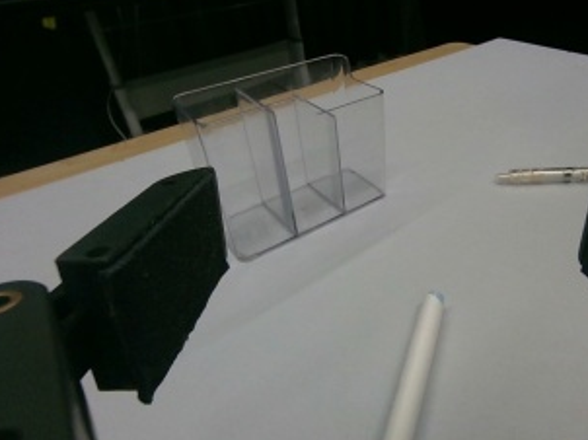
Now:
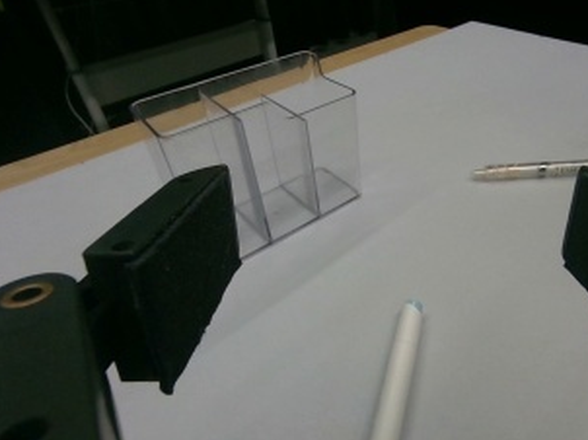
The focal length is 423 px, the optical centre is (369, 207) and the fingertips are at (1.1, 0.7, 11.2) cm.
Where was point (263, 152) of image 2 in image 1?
[293, 151]
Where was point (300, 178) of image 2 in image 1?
[327, 177]
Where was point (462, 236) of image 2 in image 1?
[485, 236]
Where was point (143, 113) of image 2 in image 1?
[182, 106]
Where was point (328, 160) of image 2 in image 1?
[355, 162]
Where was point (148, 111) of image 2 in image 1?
[187, 104]
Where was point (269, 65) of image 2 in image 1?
[302, 65]
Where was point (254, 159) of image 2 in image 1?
[285, 155]
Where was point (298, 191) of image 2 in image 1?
[325, 190]
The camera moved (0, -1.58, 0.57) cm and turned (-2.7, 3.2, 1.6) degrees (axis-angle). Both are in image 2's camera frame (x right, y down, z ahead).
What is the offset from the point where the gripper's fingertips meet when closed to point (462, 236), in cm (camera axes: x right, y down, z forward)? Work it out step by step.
Match in image 1: (485, 236)
Lens distortion: small
Corrected for the turn = (485, 236) rotated by (2.7, -3.2, -1.6) degrees = (460, 213)
Shift in y = 213 - 236 = -23 px
Pixels from centre = 213 - 207 = 6 px
Depth = (focal length × move down - pixels from centre × move ahead) / shift = (423 × (-1.58) - 6 × 0.57) / (-23) = (-668.34 - 3.42) / (-23) = -671.76 / (-23) = 29.2 cm
Right of the camera = (x - centre x) × depth / focal length = (462 - 369) × 29.2 / 423 = 6.4 cm
Down from the camera = (y - centre y) × depth / focal length = (236 - 207) × 29.2 / 423 = 2.0 cm
From the fingertips = (right, down, depth) - fingertips = (6.4, 2.0, 29.2) - (1.1, 0.7, 11.2) = (5.3, 1.3, 18.0) cm
Between the fingers? no
